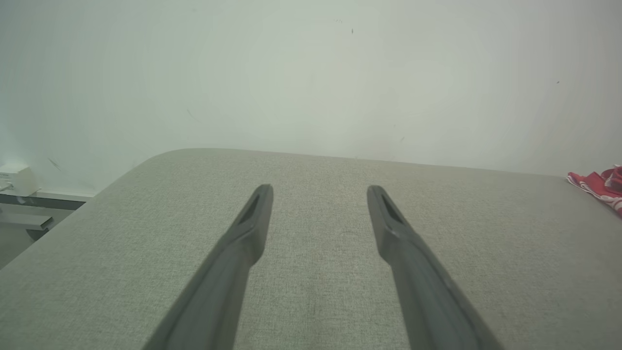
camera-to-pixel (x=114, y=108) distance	62.2 cm
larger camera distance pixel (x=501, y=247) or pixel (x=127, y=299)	Pixel (x=501, y=247)
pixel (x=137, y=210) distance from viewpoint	30.4 cm
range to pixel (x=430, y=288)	6.2 cm
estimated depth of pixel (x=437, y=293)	6.1 cm
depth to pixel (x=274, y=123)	64.3 cm
